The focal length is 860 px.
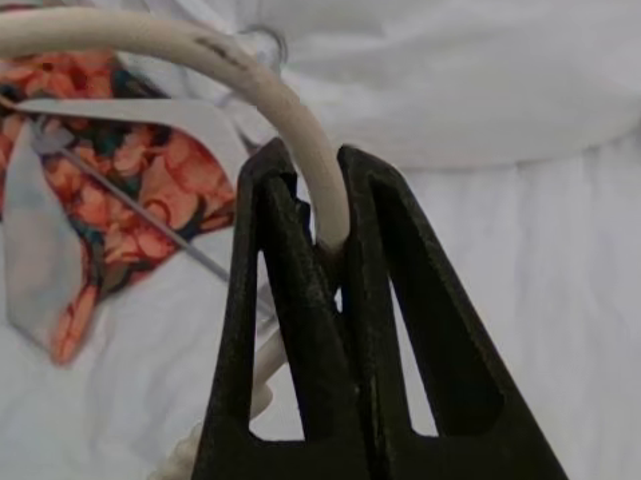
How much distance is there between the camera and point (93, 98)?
0.947 m

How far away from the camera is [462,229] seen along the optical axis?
0.872 m

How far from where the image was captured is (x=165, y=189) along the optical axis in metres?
0.893

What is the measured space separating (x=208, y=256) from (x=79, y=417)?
0.668 ft

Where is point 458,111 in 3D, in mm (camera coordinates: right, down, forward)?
(131, -126, 840)

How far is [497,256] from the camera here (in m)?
0.849

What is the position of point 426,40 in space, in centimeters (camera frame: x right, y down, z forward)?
(9.6, -18.7, 80.2)

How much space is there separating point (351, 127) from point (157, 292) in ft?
0.830

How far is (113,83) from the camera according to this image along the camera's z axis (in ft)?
3.114

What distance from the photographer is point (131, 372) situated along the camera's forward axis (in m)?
0.795

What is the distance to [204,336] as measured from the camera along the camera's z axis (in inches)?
31.90

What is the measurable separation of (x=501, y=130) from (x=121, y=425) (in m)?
0.462

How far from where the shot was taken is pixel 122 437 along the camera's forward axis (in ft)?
2.481

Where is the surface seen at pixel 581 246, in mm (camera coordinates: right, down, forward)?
(249, 5, 848)

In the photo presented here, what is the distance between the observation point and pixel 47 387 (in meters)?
0.787

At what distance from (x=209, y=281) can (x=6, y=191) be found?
245mm
